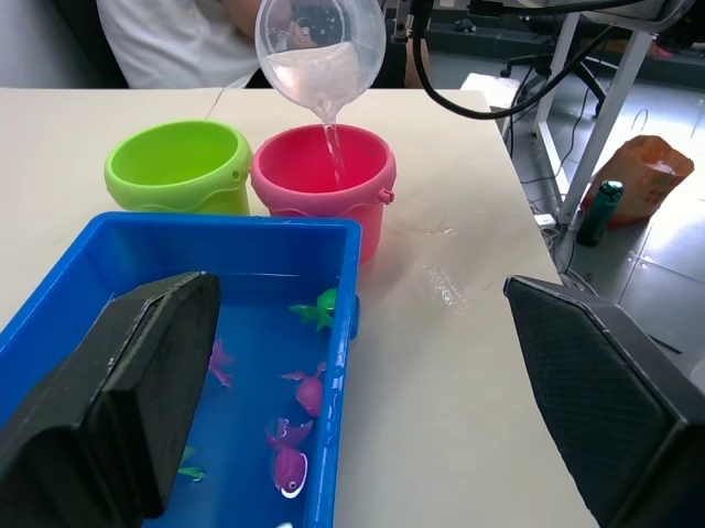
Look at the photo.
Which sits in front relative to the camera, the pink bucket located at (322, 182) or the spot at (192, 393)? The spot at (192, 393)
